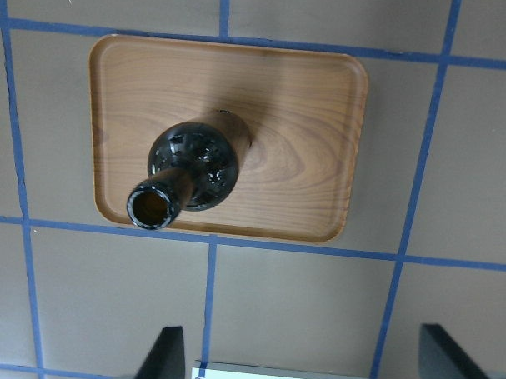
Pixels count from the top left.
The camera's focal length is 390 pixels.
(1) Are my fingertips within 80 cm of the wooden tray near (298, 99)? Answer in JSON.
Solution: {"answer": true}
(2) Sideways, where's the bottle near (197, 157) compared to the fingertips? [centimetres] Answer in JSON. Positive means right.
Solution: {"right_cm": -6.6}
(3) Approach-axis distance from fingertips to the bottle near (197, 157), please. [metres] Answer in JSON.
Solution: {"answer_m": 0.132}
